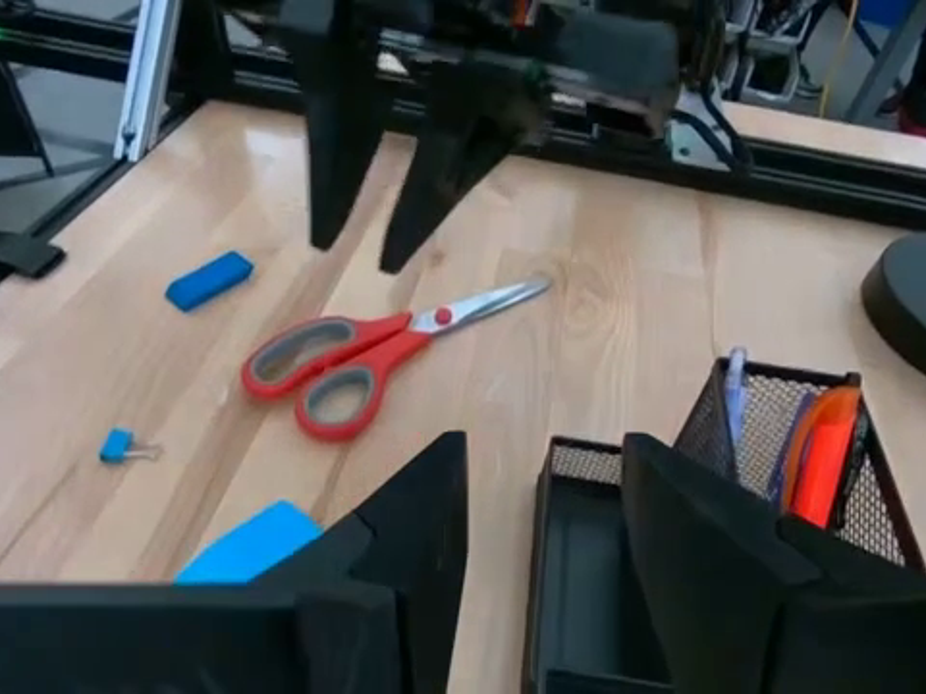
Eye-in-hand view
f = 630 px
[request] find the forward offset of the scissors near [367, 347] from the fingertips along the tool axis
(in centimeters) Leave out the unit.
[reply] 22.6
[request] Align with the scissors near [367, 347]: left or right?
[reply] left
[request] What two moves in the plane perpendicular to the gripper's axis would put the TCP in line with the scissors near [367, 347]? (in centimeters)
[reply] left 7.4, then down 6.5
